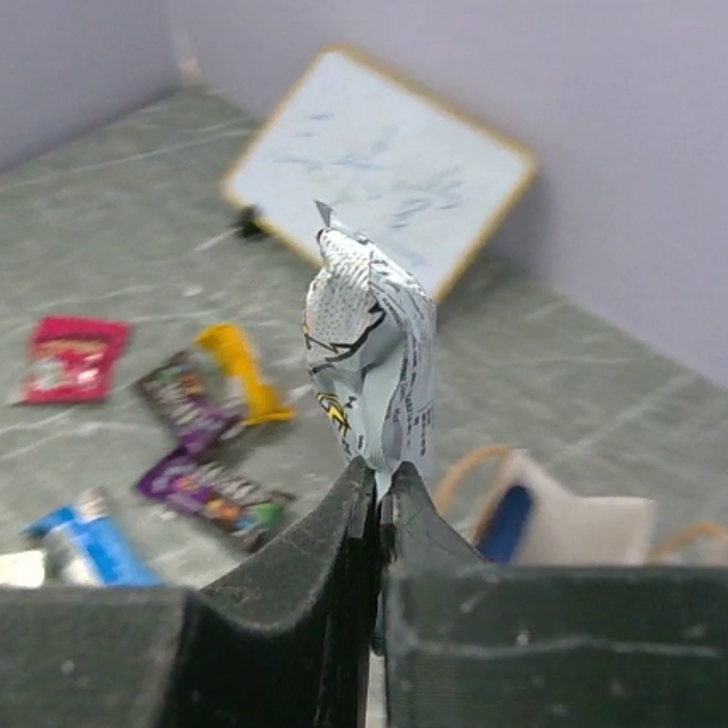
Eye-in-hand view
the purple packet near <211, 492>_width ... 1.8 in.
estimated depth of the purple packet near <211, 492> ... 21.4 in.
